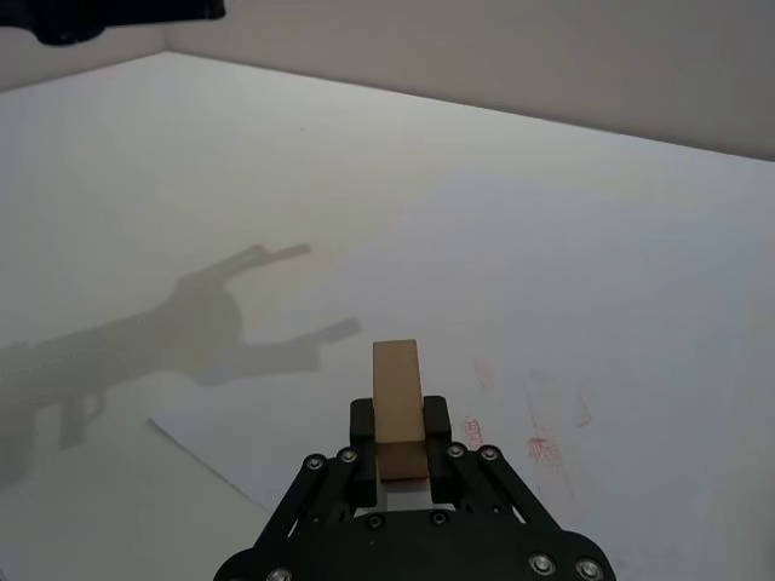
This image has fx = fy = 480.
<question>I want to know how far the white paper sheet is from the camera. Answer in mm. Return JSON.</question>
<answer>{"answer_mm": 239}</answer>
